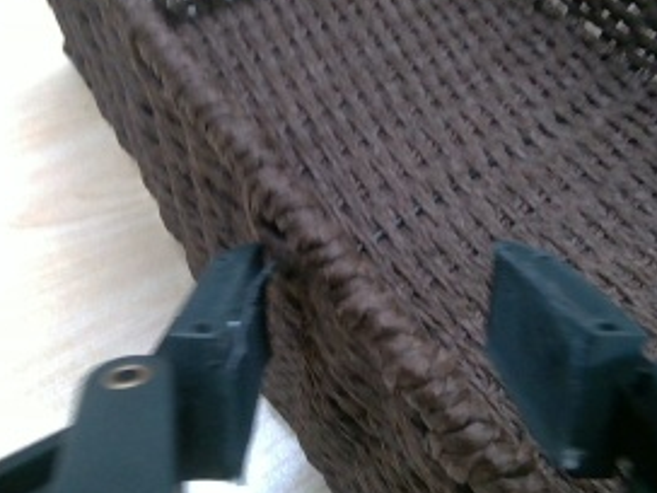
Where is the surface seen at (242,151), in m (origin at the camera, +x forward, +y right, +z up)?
(0.095, -0.016, 0.017)

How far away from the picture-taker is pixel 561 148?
0.248m

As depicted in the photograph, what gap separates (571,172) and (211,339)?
217mm

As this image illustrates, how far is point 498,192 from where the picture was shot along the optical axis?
23.2cm

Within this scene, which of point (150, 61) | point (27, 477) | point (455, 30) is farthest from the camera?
point (455, 30)

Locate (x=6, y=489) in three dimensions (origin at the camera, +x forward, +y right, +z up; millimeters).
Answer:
(60, -38, -28)

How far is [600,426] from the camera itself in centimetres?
7.3

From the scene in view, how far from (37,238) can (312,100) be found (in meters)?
0.138

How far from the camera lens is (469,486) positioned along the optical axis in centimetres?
7.1

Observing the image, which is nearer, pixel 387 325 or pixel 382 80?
pixel 387 325

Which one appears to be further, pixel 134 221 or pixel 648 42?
pixel 648 42

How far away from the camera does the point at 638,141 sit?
0.827 feet

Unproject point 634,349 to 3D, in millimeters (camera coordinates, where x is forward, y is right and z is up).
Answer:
(70, 41, -14)

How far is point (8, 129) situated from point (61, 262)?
8.6 cm

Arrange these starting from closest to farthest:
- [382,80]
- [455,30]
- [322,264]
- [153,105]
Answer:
[322,264] < [153,105] < [382,80] < [455,30]

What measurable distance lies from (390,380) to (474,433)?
0.045 ft

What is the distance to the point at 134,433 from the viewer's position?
0.185 ft

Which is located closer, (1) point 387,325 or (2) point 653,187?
(1) point 387,325

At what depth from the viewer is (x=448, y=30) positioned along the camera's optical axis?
11.31 inches

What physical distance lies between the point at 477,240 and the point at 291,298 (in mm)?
137

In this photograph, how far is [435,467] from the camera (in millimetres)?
77

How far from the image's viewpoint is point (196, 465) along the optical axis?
0.073 meters

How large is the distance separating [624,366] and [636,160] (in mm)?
211
